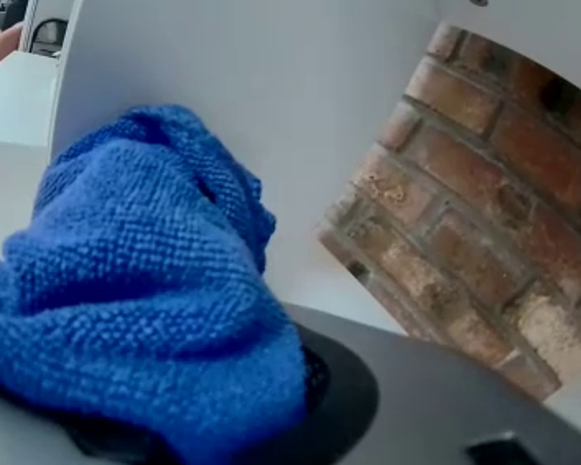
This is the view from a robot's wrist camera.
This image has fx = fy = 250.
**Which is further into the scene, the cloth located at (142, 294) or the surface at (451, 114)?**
the surface at (451, 114)

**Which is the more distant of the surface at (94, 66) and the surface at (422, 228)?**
the surface at (422, 228)

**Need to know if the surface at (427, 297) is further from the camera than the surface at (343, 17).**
yep

